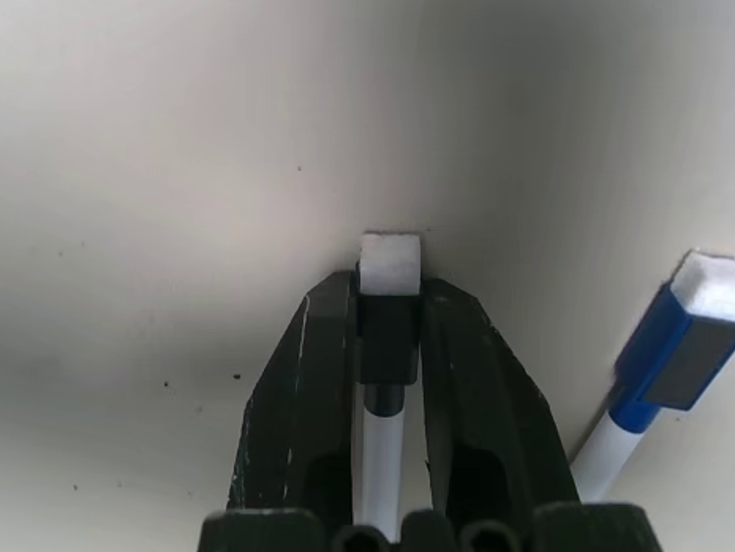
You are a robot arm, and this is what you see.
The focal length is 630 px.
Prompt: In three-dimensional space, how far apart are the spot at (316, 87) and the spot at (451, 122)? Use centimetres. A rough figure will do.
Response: 2 cm

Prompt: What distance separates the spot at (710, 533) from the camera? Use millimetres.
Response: 153 mm

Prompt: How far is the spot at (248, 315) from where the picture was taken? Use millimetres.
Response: 122 mm

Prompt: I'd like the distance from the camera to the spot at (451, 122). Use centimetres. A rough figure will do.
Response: 10 cm

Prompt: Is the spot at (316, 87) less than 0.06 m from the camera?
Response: no

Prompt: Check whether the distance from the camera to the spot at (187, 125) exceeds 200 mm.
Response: no

